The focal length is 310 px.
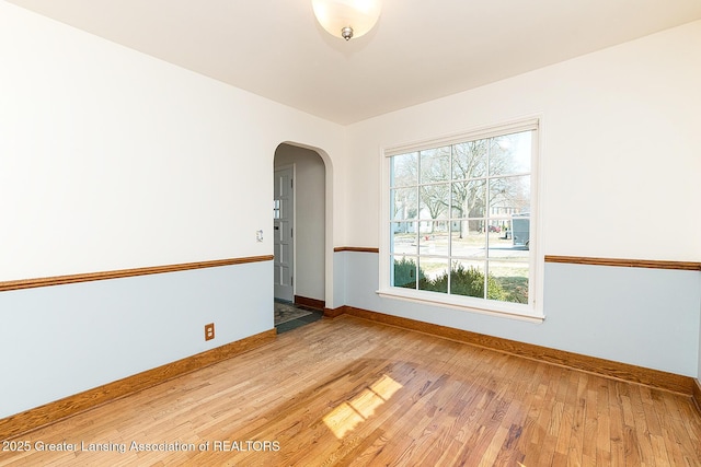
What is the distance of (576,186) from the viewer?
244 cm

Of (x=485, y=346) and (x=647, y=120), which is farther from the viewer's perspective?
(x=485, y=346)

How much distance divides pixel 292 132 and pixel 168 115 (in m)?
1.27

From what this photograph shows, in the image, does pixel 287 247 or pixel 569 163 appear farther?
pixel 287 247

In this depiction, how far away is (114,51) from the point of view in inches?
84.0

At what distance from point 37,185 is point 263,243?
5.50 ft

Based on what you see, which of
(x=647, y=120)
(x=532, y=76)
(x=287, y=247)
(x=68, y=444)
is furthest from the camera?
(x=287, y=247)

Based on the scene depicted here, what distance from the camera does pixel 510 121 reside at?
2.72 m

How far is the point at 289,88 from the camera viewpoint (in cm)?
288

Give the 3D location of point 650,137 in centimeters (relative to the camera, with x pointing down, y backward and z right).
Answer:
(-68, -217, 212)

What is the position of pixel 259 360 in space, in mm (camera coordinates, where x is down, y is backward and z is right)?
(1116, -2682, -803)

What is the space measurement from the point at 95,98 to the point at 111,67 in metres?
0.26

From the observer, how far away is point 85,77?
79.5 inches

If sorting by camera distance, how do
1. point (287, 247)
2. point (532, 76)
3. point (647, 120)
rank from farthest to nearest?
point (287, 247) > point (532, 76) > point (647, 120)

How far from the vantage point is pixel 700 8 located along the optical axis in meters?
1.87

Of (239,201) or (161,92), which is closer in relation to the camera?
(161,92)

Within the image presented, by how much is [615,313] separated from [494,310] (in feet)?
2.81

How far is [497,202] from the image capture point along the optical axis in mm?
2889

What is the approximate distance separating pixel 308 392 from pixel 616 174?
109 inches

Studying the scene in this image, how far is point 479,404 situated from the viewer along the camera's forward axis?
201 cm

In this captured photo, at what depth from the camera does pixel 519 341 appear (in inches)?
107

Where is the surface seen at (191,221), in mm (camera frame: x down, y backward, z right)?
(-101, -2559, -1335)

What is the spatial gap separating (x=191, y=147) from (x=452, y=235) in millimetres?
2596
